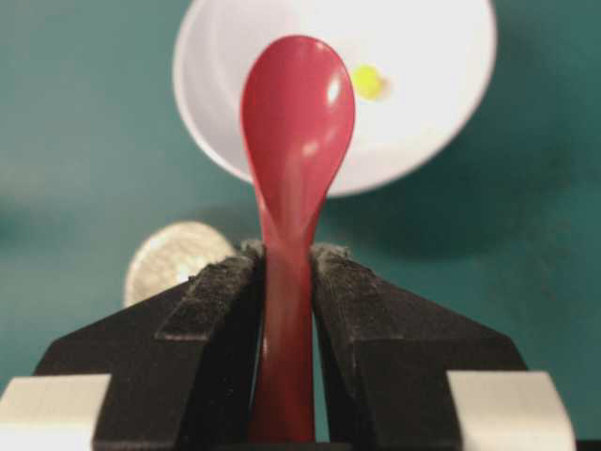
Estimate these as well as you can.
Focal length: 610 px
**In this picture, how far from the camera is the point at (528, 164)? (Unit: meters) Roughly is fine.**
0.33 meters

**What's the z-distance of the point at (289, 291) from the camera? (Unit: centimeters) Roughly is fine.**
16 centimeters

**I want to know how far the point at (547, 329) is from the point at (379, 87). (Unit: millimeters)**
157 millimeters

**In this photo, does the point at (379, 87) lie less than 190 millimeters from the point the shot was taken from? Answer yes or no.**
no

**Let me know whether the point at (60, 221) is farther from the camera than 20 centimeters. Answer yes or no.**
yes

